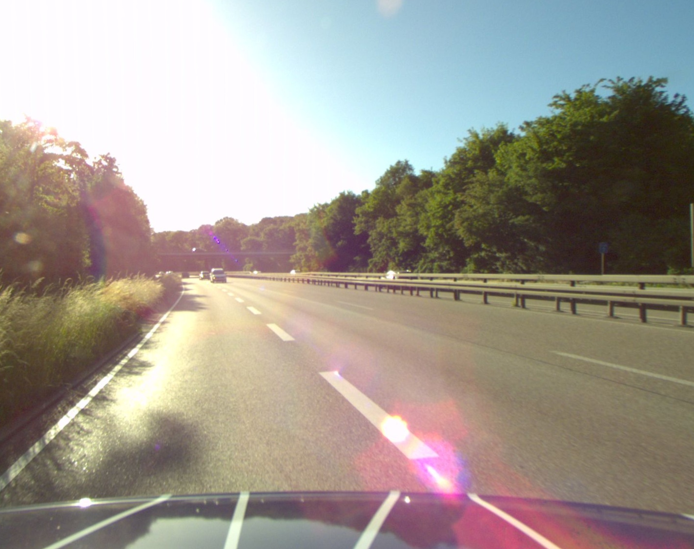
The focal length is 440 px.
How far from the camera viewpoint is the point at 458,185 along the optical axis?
47.4 meters

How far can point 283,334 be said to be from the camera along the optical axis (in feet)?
37.9

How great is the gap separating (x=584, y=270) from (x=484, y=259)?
939 centimetres

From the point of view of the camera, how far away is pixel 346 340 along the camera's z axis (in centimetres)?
1055

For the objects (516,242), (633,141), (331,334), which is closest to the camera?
(331,334)

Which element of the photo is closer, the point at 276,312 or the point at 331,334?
the point at 331,334

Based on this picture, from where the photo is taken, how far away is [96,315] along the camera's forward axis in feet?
22.7

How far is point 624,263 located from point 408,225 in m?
31.0

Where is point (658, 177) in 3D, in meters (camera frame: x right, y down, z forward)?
(19.06, -6.26, 33.89)

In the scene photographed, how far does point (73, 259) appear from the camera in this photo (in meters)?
18.8

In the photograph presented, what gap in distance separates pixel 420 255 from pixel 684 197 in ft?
93.1

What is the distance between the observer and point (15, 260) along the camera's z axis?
1178 centimetres

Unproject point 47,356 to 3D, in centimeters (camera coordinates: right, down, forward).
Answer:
(-411, 114, 534)

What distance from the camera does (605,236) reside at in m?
33.9

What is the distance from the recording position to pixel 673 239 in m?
30.1

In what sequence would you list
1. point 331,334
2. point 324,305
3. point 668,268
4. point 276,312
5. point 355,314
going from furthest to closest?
1. point 668,268
2. point 324,305
3. point 276,312
4. point 355,314
5. point 331,334

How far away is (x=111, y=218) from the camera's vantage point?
4002 centimetres

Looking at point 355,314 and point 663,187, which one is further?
point 663,187

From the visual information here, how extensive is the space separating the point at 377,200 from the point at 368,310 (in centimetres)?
5628

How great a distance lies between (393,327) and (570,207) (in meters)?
25.5

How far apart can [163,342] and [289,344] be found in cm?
300

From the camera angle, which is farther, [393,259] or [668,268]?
[393,259]

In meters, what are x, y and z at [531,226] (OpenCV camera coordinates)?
(13.12, -3.62, 37.72)
